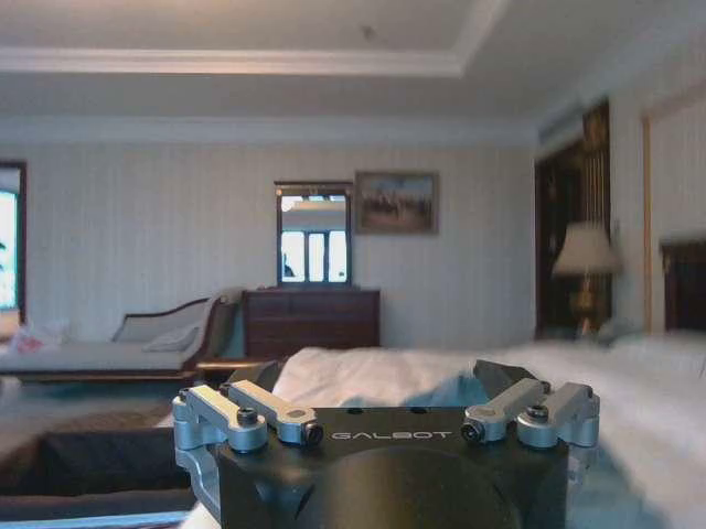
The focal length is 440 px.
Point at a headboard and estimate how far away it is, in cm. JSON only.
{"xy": [685, 254], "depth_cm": 230.1}
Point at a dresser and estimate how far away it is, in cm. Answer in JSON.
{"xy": [285, 320], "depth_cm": 367.5}
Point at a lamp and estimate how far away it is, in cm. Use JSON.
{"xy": [587, 256], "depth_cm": 282.3}
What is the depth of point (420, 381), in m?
1.588
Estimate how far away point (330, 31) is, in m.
2.882
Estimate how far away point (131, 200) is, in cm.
411.4
